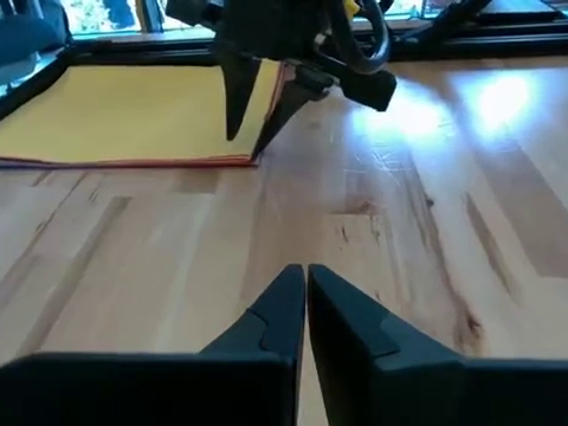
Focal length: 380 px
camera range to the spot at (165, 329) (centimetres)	22.3
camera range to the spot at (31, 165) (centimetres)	36.8
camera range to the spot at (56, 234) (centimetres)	29.0
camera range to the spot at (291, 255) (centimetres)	26.3
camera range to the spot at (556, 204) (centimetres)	28.8
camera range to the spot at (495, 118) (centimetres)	38.8
